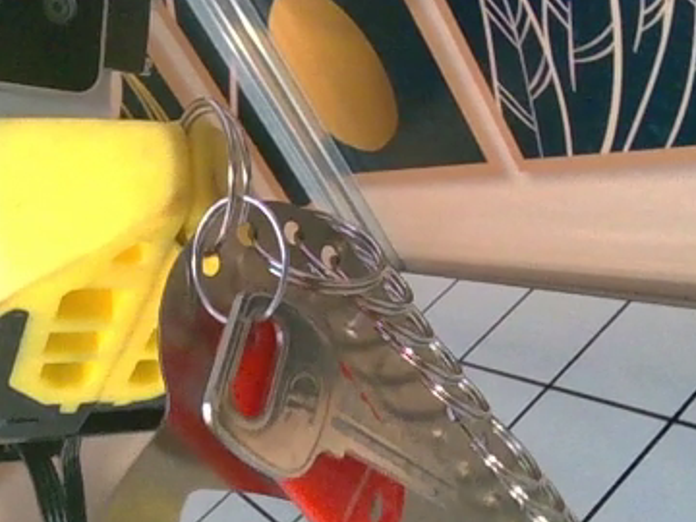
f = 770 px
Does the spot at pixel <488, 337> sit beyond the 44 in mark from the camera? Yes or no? No.
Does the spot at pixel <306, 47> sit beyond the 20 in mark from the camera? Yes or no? Yes.
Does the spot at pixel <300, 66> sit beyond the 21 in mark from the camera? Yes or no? Yes.
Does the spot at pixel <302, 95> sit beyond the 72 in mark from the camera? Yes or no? No.
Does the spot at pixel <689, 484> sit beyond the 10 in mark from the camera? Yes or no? Yes.
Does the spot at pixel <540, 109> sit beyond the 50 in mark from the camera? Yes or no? No.
